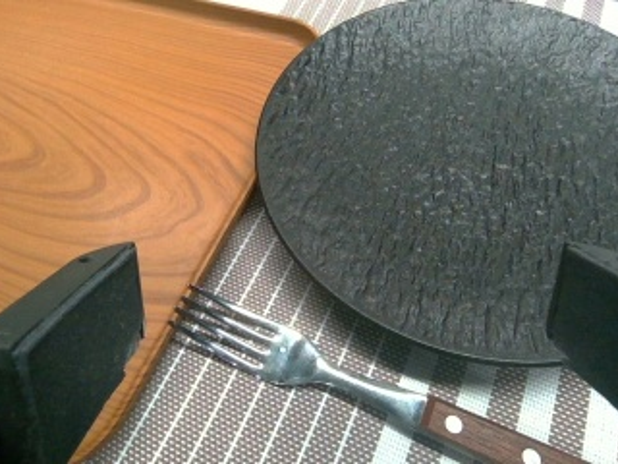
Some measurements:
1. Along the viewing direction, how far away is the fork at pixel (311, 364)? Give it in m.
Approximately 0.173 metres.
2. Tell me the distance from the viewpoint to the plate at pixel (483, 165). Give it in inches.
Approximately 8.1 inches.
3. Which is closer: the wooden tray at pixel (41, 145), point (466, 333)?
Point (466, 333).
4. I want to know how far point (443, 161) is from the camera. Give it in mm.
Approximately 207 millimetres.
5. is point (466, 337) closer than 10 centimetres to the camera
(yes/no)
No.
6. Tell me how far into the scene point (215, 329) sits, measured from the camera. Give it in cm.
Approximately 18.3 centimetres.
